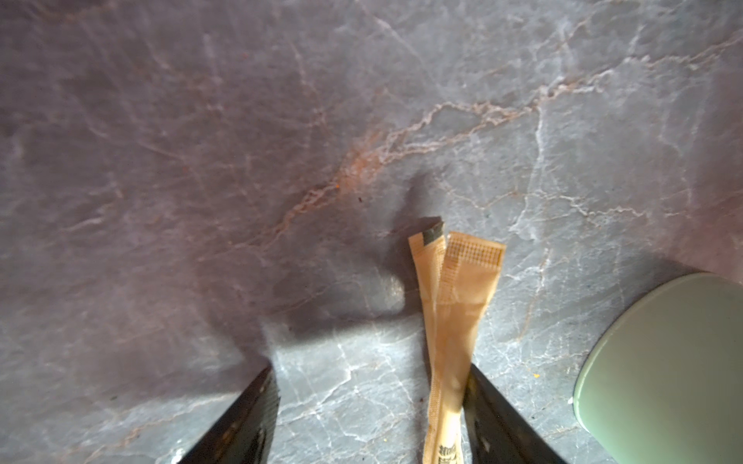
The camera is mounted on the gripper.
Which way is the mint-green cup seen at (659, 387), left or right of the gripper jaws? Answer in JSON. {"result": "right"}
